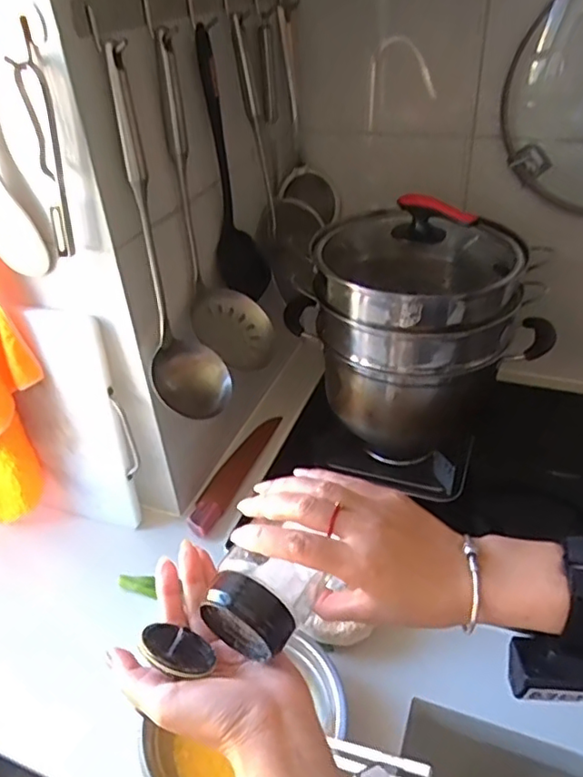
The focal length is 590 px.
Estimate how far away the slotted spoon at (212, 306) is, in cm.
64.5
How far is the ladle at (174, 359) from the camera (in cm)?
55.2
